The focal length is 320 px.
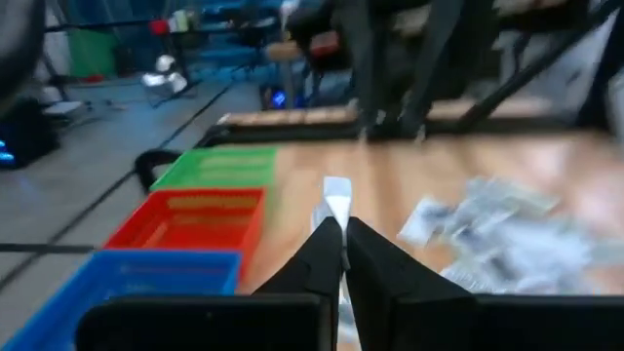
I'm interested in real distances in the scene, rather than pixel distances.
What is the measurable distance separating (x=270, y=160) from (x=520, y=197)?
345 millimetres

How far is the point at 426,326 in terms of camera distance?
0.047 meters

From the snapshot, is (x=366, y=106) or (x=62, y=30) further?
(x=62, y=30)

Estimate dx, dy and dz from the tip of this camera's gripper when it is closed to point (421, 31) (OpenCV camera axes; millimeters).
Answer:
(62, -117, 100)

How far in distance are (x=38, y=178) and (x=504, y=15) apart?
10.712 feet

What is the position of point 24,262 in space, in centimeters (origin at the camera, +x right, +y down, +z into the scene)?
(-154.7, 45.2, 167.2)

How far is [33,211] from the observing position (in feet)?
6.870

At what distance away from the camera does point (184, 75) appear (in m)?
4.043

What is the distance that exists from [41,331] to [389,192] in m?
0.403

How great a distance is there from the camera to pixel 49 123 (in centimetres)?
288.1

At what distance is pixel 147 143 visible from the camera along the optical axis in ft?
9.516

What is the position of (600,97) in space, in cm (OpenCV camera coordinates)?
(49.0, -13.9, 53.5)

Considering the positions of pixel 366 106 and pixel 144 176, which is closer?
pixel 366 106

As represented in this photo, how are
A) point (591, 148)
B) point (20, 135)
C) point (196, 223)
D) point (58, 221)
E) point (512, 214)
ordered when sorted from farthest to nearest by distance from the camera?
point (20, 135) > point (58, 221) > point (591, 148) > point (196, 223) > point (512, 214)

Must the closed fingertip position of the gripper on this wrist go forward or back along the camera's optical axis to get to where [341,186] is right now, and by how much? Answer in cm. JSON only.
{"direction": "forward", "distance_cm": 1.8}

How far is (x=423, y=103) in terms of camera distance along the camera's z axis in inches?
6.93

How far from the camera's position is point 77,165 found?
8.664 ft

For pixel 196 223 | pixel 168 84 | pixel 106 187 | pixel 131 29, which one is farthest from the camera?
pixel 131 29

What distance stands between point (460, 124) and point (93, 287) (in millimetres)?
604

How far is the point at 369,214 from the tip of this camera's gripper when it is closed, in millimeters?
317

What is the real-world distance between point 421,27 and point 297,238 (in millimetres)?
270

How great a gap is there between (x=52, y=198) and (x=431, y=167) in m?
2.679

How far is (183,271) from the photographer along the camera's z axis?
0.310 metres

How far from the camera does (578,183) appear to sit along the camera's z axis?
438mm

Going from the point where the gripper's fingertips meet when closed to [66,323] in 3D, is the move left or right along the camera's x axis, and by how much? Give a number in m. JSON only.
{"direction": "left", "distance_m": 0.225}

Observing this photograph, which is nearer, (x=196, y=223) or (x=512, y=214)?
(x=512, y=214)

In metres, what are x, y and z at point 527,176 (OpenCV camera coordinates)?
(0.317, -0.002, 0.464)
